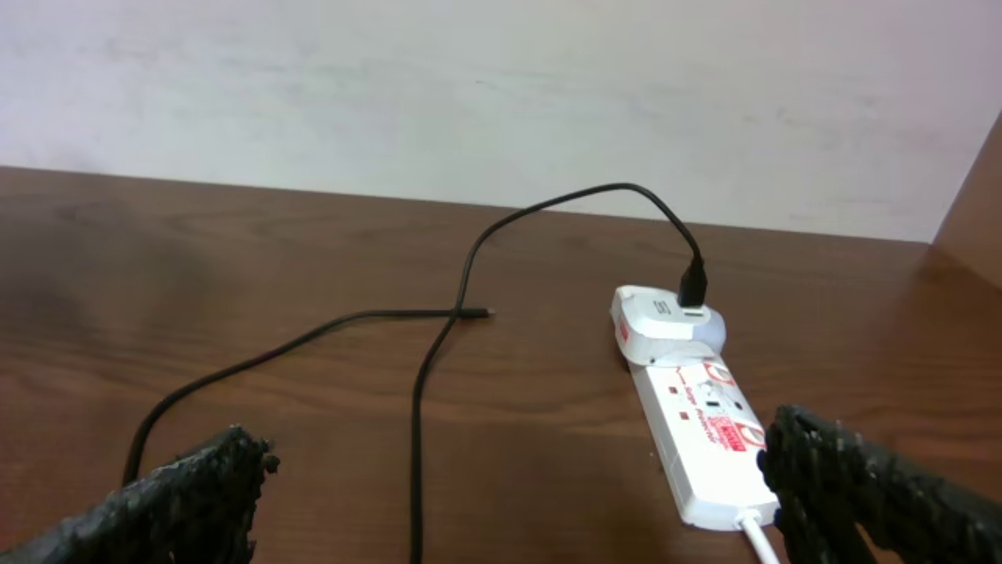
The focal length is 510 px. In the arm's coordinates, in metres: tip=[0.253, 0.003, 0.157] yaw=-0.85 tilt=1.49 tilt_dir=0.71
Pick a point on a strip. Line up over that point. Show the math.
Strip: at (713, 439)
Spot straight below the gripper: below the picture
Gap right in the picture ≈ 0.131 m
Gap up in the picture ≈ 0.137 m
Picture right, in the arm's axes = (cos(yaw), sin(yaw)) = (cos(-0.85), sin(-0.85)) = (0.660, -0.751)
Picture up, in the arm's axes = (-sin(yaw), cos(yaw)) = (0.751, 0.660)
Move = gap right × picture right + gap up × picture up = 0.131 × (0.660, -0.751) + 0.137 × (0.751, 0.660) = (0.189, -0.008) m
Target = tip + move = (0.253, 0.003) + (0.189, -0.008) = (0.442, -0.005) m
Distance to move = √(0.189² + (-0.008)²) = 0.189 m
Lined up before moving (within 0.02 m)? 0.189 ≥ 0.02, so no
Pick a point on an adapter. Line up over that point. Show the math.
Adapter: at (666, 320)
Spot straight below the gripper: below the picture
Gap right in the picture ≈ 0.120 m
Gap up in the picture ≈ 0.215 m
Picture right, in the arm's axes = (cos(yaw), sin(yaw)) = (cos(-0.85), sin(-0.85)) = (0.660, -0.751)
Picture up, in the arm's axes = (-sin(yaw), cos(yaw)) = (0.751, 0.660)
Move = gap right × picture right + gap up × picture up = 0.120 × (0.660, -0.751) + 0.215 × (0.751, 0.660) = (0.241, 0.052) m
Target = tip + move = (0.253, 0.003) + (0.241, 0.052) = (0.494, 0.055) m
Distance to move = √(0.241² + 0.052²) = 0.247 m
Lined up before moving (within 0.02 m)? 0.247 ≥ 0.02, so no
